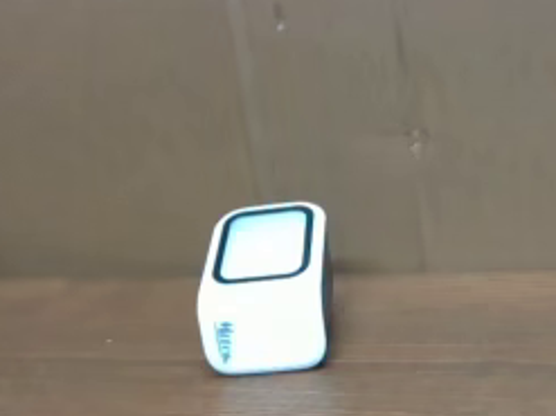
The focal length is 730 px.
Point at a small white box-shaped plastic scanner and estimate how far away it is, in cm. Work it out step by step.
Location: (266, 279)
Edge pixels: (201, 288), (329, 288)
Span in pixels = 329 − 201 = 128 px
Real span ≈ 9.2 cm
Distance = focal length × real span ÷ span in pixels = 730 × 9.2 ÷ 128 = 52.5 cm
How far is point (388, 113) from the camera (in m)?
0.603
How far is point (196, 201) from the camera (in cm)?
70.0
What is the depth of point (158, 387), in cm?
53.0
